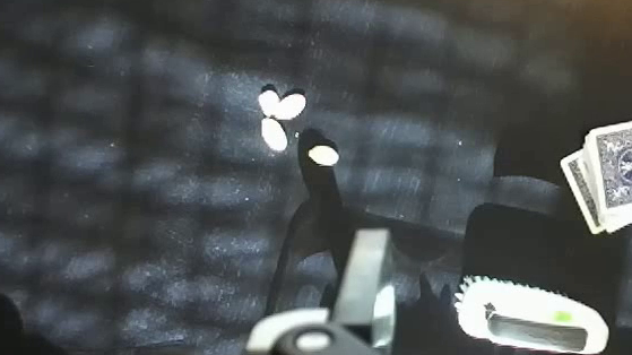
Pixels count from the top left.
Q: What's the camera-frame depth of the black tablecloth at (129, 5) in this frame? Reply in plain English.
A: Its depth is about 0.563 m.
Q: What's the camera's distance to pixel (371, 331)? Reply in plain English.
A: The depth is 0.128 m.
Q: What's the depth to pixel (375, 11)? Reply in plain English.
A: Approximately 0.564 m.
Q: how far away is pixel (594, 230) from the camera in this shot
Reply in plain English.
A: Close to 0.589 m.
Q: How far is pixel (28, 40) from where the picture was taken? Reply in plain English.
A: Approximately 0.567 m.
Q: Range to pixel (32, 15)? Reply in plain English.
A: Its depth is about 0.564 m.
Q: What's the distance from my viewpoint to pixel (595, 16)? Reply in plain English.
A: Close to 0.564 m.
